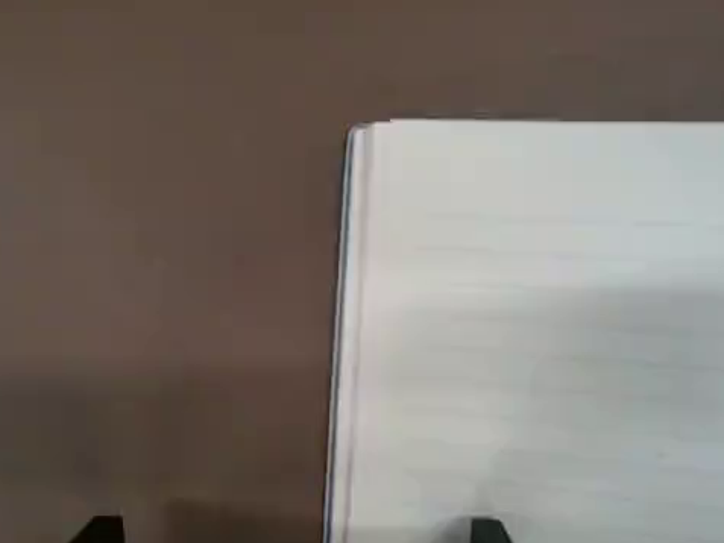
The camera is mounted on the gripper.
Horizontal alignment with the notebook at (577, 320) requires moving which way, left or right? right
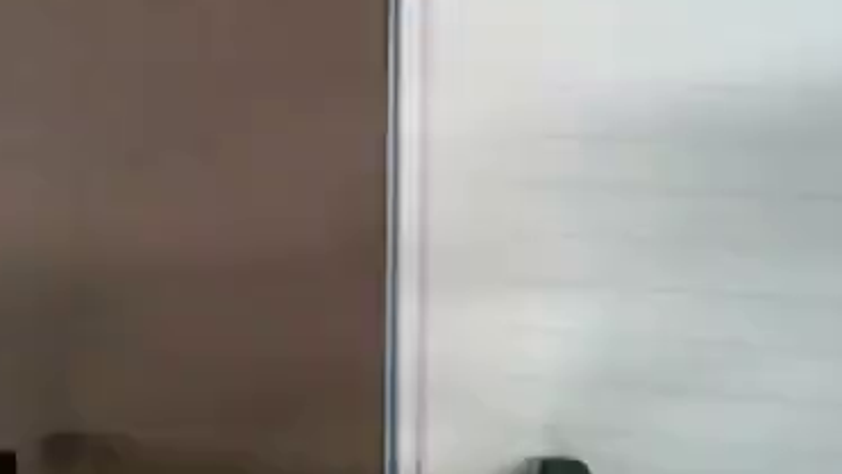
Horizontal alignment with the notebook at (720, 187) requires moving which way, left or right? right
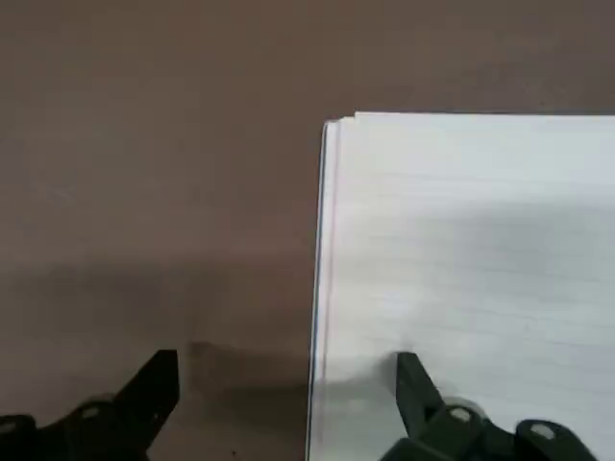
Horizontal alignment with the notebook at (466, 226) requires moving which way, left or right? right
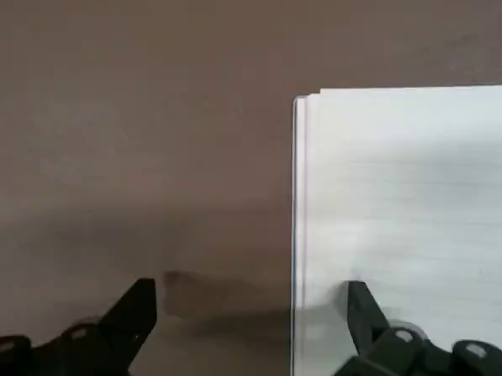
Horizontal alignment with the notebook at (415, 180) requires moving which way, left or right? right
